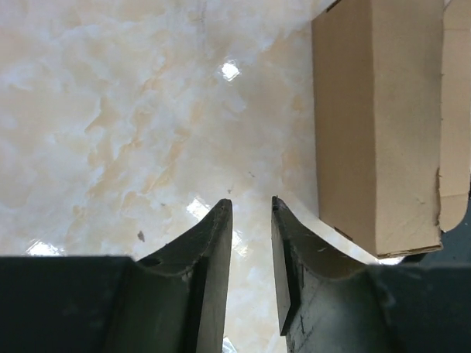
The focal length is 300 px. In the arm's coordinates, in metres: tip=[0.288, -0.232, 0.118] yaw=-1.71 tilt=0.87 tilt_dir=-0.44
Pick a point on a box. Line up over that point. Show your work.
Box: pixel (378, 37)
Going straight down, the gripper lands at: (210, 184)
Offset right in the image ≈ 0.085 m
Offset up in the image ≈ 0.096 m
Image right, in the arm's axes = (cos(yaw), sin(yaw)) = (cos(-1.71), sin(-1.71)) = (-0.139, -0.990)
Image up, in the arm's axes = (-sin(yaw), cos(yaw)) = (0.990, -0.139)
Move = offset right · image right + offset up · image up = 0.085 · (-0.139, -0.990) + 0.096 · (0.990, -0.139) = (0.083, -0.097) m
New position = tip + move = (0.288, -0.232) + (0.083, -0.097) = (0.371, -0.329) m
Distance to move = √(0.083² + (-0.097)²) = 0.128 m
Lined up already (within 0.02 m)? 0.128 ≥ 0.02, so no
